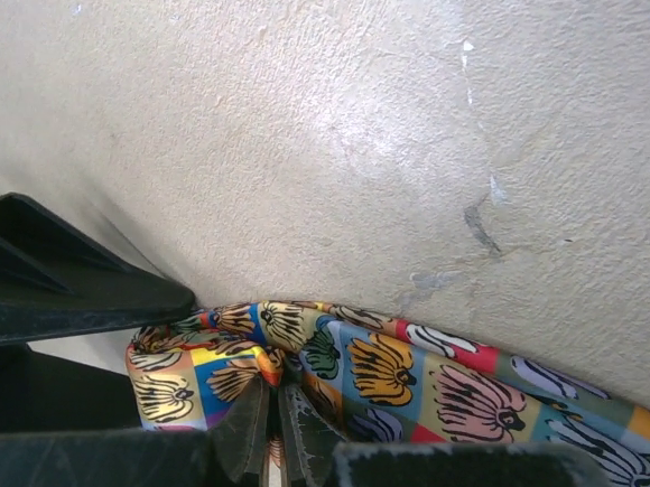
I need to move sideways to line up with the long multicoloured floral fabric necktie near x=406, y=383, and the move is 3 cm right.
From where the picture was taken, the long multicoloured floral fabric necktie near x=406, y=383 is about 12 cm away.
